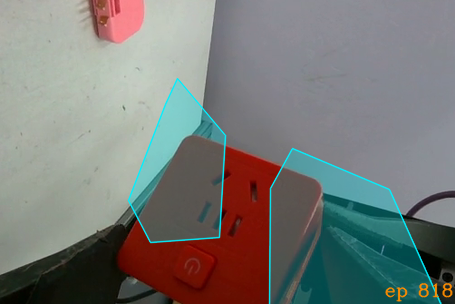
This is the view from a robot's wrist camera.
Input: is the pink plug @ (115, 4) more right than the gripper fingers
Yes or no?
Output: No.
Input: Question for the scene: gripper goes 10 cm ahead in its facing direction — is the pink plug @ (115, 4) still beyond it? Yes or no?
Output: Yes.
